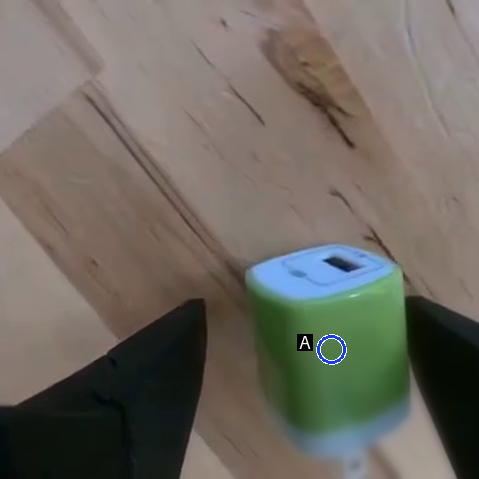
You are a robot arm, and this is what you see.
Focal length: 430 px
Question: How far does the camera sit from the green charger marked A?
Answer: 84 mm

